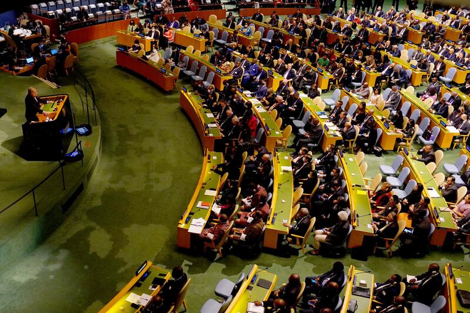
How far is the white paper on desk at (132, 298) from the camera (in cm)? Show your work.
Edges: (127, 297), (137, 302)
Physical size: about 20.6 cm
Size in the image = sqrt((137 - 127)^2 + (302 - 297)^2) = 11 px
Focal length: about 450 px
Distance = focal length * physical size / size in the image = 450 * 20.6 / 11 = 842.7 cm
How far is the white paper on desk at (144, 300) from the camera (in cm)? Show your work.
Edges: (148, 294), (140, 305)
Physical size: about 22.9 cm
Size in the image = sqrt((148 - 140)^2 + (305 - 294)^2) = 14 px
Distance = focal length * physical size / size in the image = 450 * 22.9 / 14 = 736.1 cm
